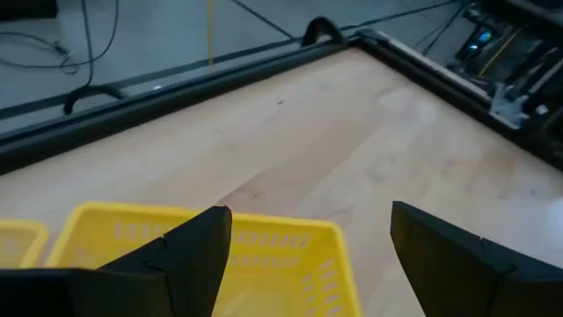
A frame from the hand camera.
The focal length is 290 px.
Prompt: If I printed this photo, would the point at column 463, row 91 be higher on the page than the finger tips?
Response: yes

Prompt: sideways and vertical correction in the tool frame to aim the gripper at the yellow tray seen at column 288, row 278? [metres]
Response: left: 0.007 metres; down: 0.096 metres

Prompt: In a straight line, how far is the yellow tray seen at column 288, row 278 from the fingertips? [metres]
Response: 0.118 metres

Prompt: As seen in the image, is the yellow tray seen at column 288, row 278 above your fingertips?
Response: no

